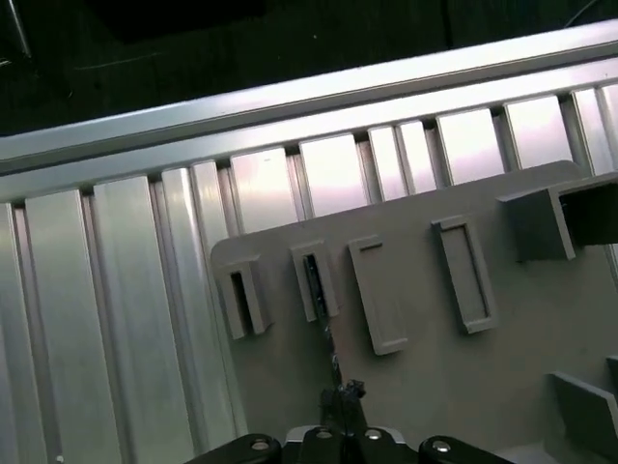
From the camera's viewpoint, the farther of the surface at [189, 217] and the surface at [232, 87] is the surface at [232, 87].
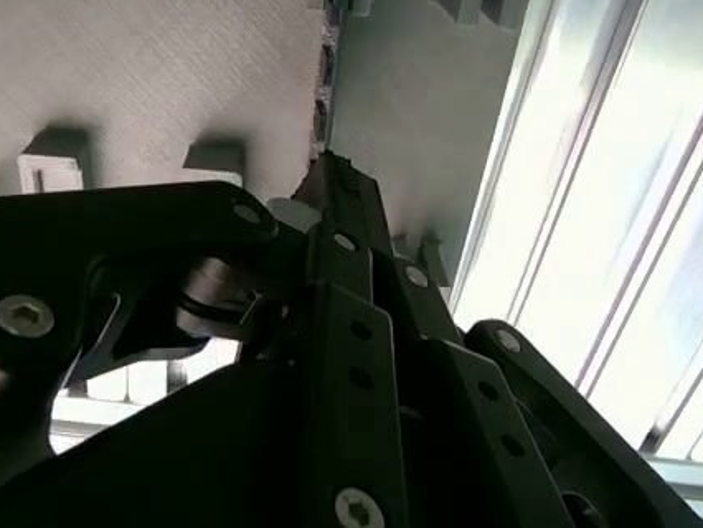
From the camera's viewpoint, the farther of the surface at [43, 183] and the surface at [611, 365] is the surface at [611, 365].
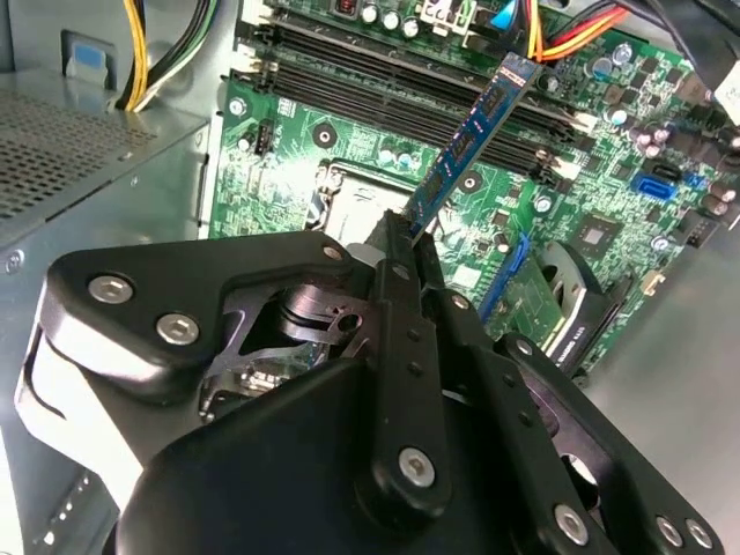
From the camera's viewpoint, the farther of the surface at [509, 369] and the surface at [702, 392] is the surface at [702, 392].
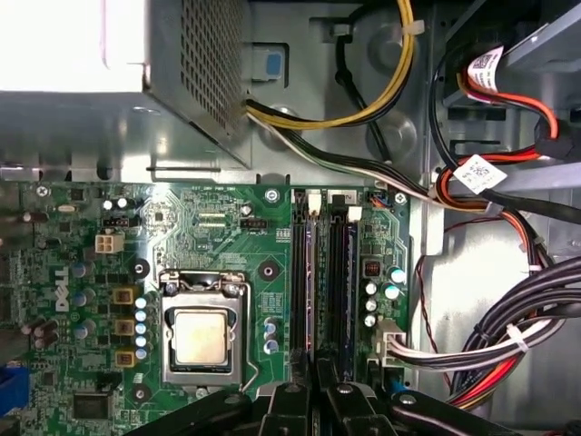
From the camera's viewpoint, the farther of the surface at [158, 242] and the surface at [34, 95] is the surface at [158, 242].
